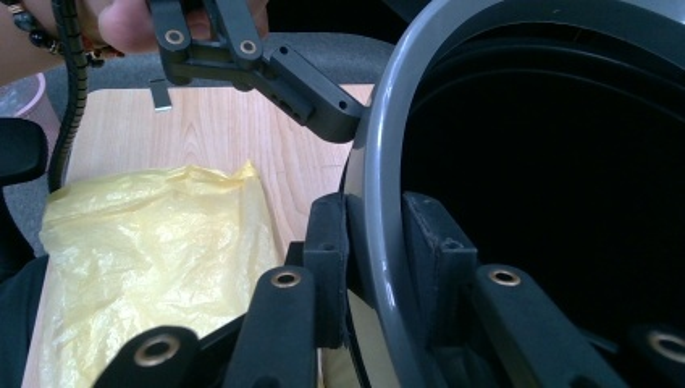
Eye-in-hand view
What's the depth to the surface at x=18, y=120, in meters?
0.420
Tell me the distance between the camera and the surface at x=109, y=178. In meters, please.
0.372
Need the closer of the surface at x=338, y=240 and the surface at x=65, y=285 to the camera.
surface at x=338, y=240
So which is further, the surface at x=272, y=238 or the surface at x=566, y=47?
surface at x=272, y=238
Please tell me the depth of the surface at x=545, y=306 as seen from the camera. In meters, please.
0.057
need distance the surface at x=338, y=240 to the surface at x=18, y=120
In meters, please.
0.527
